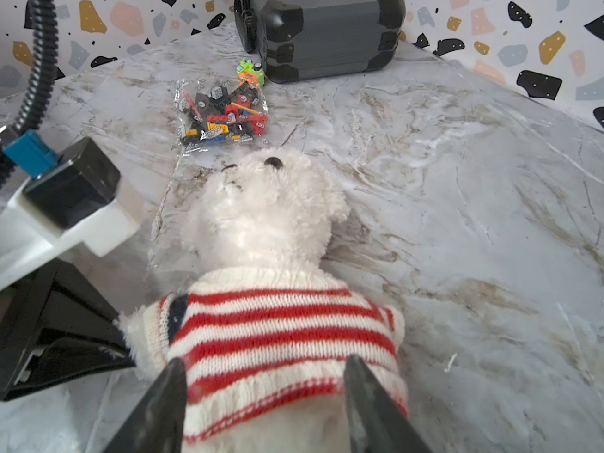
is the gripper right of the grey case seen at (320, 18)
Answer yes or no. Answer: no
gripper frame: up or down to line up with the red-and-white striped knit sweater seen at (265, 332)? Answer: down
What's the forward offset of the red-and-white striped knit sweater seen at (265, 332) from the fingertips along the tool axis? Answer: 6.1 centimetres
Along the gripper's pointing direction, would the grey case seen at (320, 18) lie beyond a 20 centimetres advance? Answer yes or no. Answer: yes
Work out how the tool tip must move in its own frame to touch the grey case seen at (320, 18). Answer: right: 8.1 centimetres; up: 9.7 centimetres; forward: 42.3 centimetres
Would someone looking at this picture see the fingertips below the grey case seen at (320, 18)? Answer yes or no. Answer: yes
